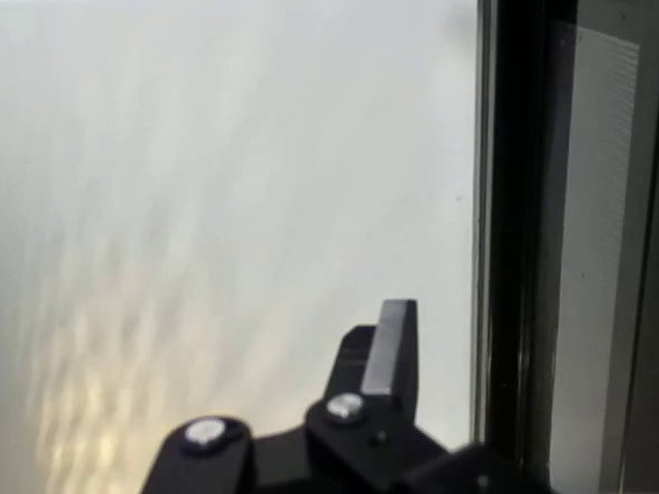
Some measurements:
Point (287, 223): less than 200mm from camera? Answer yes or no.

no

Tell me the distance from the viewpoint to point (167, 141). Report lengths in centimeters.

38.4cm

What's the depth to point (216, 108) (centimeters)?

37.8cm

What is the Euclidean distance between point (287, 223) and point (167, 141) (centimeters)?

6.8cm

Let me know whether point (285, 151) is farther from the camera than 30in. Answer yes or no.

no

